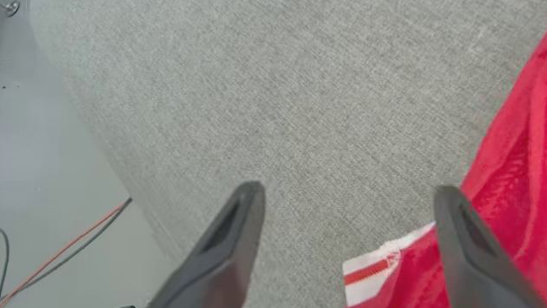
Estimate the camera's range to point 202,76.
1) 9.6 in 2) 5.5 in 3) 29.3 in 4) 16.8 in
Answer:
1
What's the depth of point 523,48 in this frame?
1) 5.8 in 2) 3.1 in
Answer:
1
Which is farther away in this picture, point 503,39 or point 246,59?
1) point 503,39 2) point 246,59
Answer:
2
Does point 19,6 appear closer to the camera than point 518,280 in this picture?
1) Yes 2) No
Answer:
2
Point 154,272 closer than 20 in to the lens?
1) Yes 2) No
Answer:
2
